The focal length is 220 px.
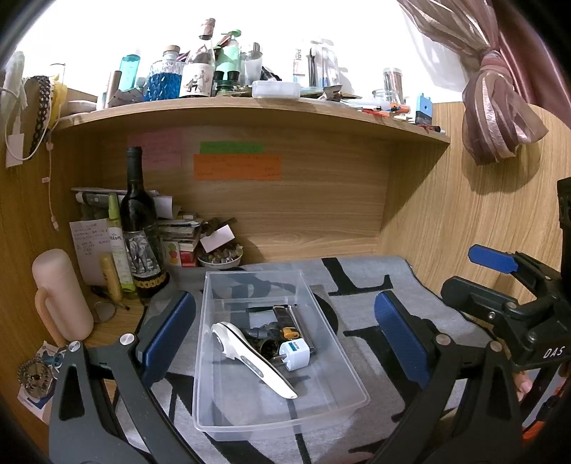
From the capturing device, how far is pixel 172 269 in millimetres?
408

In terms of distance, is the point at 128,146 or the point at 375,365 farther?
the point at 128,146

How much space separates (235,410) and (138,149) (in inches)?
15.60

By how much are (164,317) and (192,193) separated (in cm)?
45.8

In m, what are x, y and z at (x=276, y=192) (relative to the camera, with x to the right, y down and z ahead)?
(-0.022, -0.095, 0.534)

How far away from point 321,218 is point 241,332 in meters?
0.39

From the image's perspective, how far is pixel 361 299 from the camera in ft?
1.38

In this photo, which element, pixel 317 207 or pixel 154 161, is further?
pixel 317 207

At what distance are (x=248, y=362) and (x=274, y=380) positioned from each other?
0.04 meters

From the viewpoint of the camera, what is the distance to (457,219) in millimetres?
354

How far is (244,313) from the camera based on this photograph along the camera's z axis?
0.36 metres

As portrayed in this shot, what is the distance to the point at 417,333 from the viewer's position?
0.225 feet

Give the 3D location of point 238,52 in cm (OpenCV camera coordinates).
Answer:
(-9.3, -35.2, 31.8)

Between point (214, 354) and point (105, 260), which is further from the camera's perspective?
point (105, 260)

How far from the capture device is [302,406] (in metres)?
0.20

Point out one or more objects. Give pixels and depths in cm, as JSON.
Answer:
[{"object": "grey lettered mat", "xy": [360, 282], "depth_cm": 48.1}]

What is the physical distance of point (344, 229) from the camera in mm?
612

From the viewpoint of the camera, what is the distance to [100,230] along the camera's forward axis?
1.024ft
